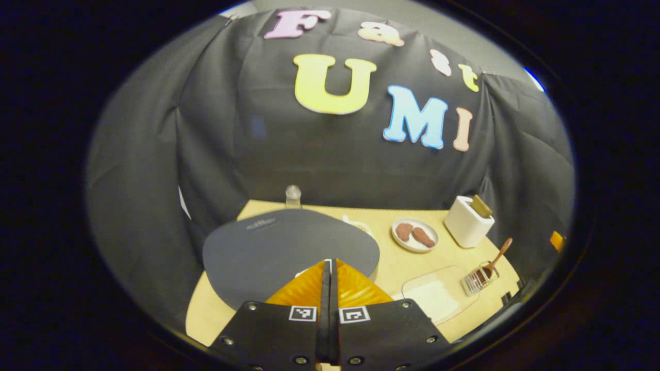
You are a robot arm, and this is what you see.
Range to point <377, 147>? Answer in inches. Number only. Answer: 27.7
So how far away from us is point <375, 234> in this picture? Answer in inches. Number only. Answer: 24.5
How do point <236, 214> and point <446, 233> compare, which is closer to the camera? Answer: point <446, 233>
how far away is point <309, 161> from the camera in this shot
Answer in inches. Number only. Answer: 27.6
